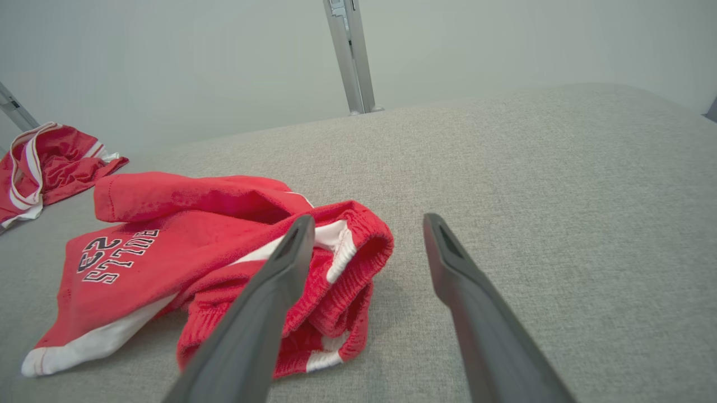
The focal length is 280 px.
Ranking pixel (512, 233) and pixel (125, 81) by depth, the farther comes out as pixel (125, 81).
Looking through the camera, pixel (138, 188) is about 20.4 centimetres away.
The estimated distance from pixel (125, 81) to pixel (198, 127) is 19.9 centimetres.
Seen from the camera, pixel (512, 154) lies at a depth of 25.7 centimetres.
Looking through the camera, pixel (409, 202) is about 23.2 centimetres away.
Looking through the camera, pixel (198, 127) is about 77.1 centimetres away.
